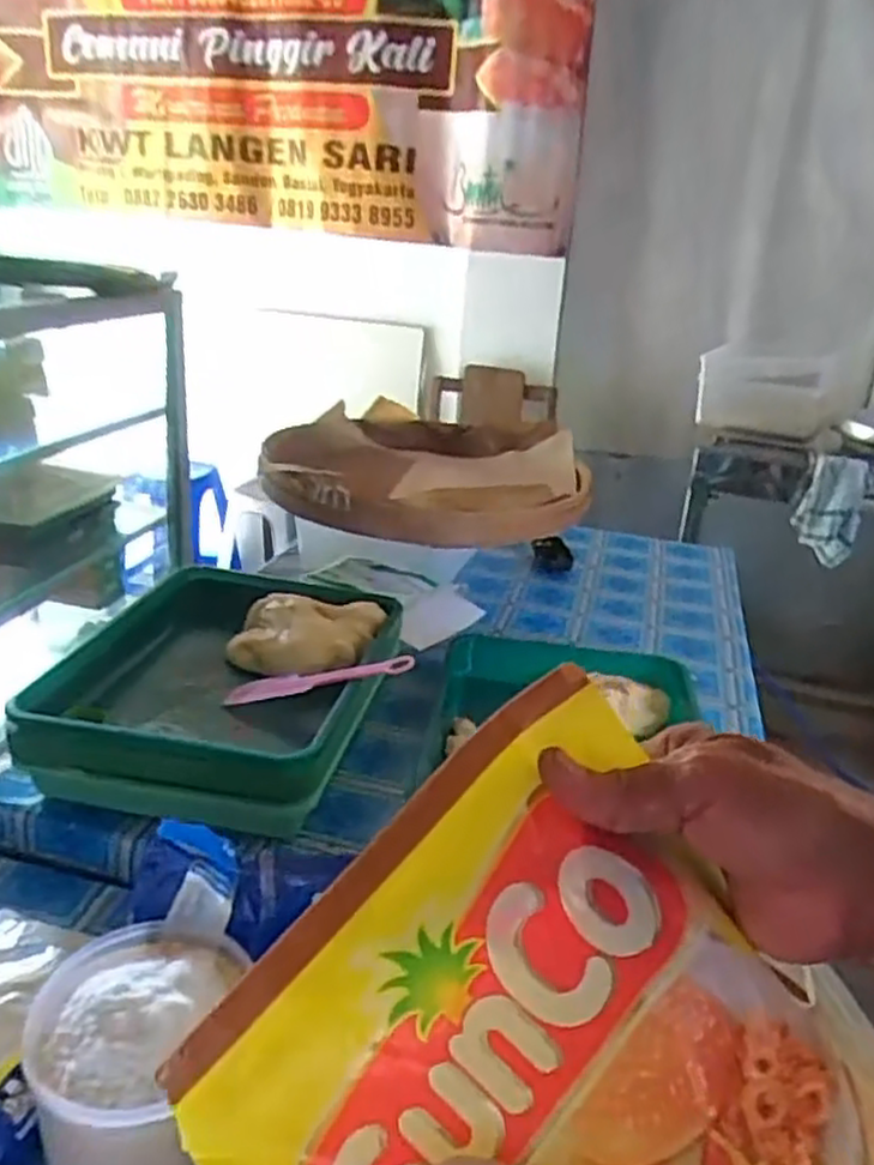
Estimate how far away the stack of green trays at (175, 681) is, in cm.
88.5
